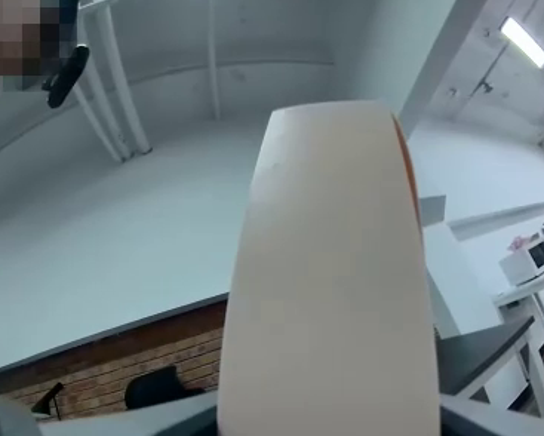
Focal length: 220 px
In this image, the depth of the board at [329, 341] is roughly 7 centimetres.
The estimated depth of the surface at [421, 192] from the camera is 137 centimetres.
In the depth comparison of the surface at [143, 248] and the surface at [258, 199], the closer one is the surface at [258, 199].
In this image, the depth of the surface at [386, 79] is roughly 145 centimetres.
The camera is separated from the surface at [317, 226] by 10 centimetres.
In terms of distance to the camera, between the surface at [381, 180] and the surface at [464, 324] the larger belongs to the surface at [464, 324].
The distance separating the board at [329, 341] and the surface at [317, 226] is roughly 5 centimetres.
